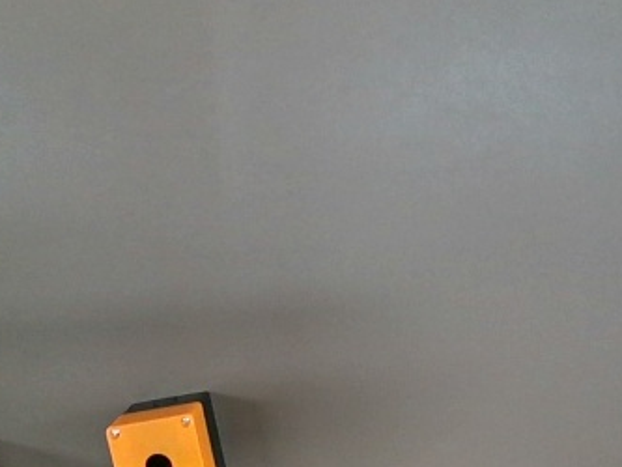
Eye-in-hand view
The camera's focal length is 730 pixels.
So is the surface at (383, 195) further from the camera than 27cm, would you say? Reply YES or NO.
Answer:
YES
What is the depth value of the surface at (583, 447) (centimetres)? Just the number.
Answer:
60.9
Looking at this photo, what's the depth of the surface at (381, 148) (centimetres)? Just the number.
Answer:
60.4
How far away from the viewer does the surface at (441, 193) sit (centimetres)? Just the number.
Answer:
60.3
Compute the depth of the surface at (409, 161) in camera coordinates. (in centimetres) Just the number.
Answer:
60.3
